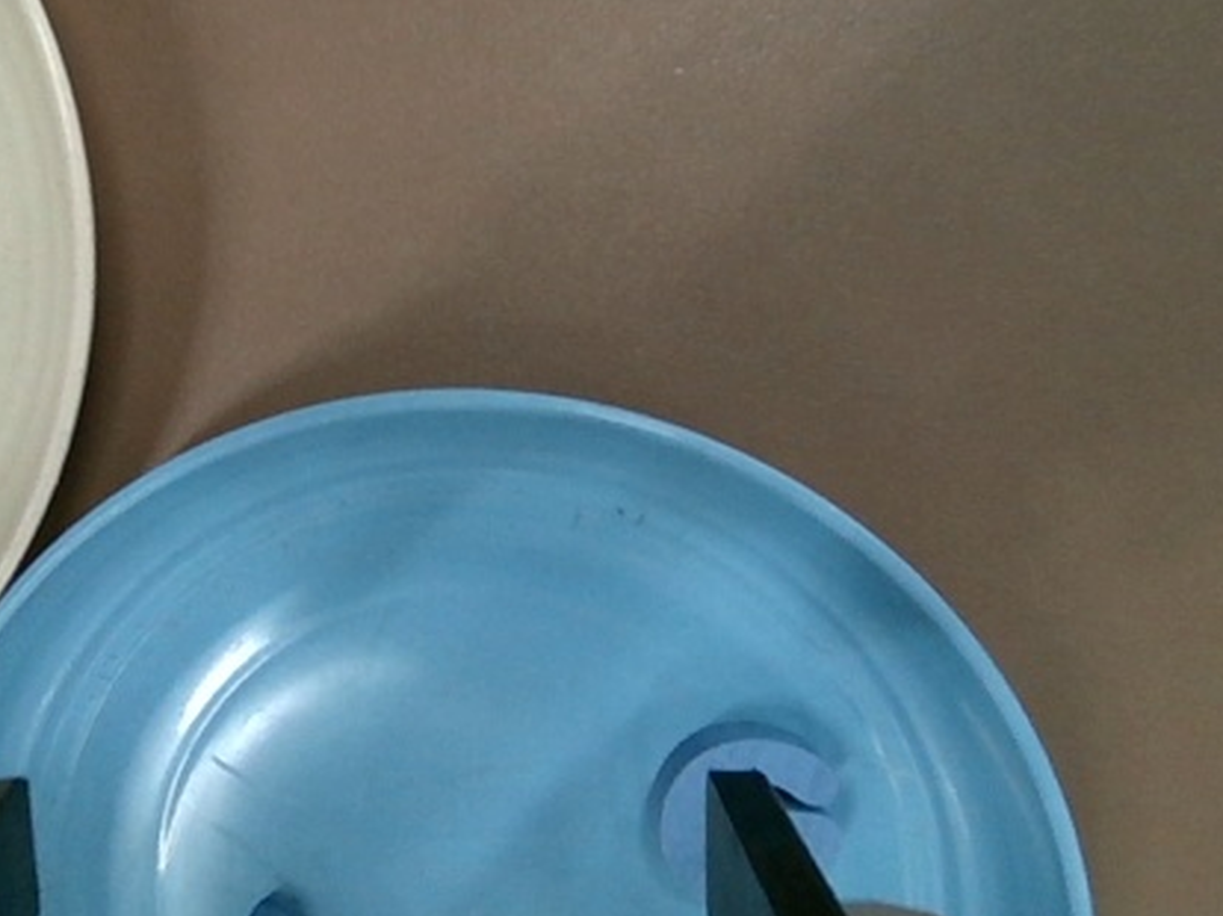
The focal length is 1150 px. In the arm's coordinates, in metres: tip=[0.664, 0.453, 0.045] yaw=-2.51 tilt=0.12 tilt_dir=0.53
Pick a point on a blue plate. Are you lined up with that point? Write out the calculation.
Blue plate: pixel (382, 660)
Spot straight below the gripper: (409, 683)
Offset right in the image: about -0.004 m
Offset up in the image: about 0.004 m
Image right, in the arm's axes = (cos(yaw), sin(yaw)) = (cos(-2.51), sin(-2.51)) = (-0.807, -0.590)
Image up, in the arm's axes = (-sin(yaw), cos(yaw)) = (0.590, -0.807)
Move = offset right * image right + offset up * image up = -0.004 * (-0.807, -0.590) + 0.004 * (0.590, -0.807) = (0.006, -0.001) m
Goal = tip + move = (0.664, 0.453) + (0.006, -0.001) = (0.670, 0.452) m
Length of the move = sqrt(0.006^2 + (-0.001)^2) = 0.006 m
Lined up (within 0.02 m)? 0.006 < 0.02, so yes
